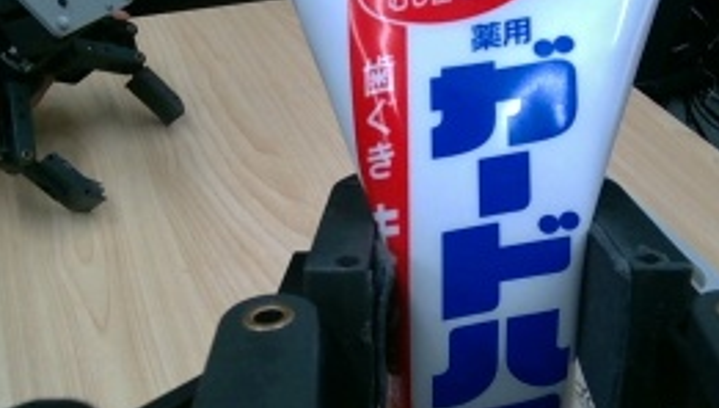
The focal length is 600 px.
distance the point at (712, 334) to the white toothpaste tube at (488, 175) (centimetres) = 3.2
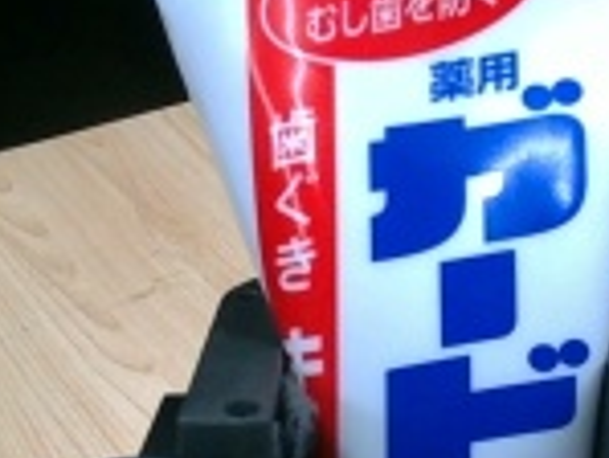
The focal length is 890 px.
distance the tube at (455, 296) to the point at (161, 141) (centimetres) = 48.3
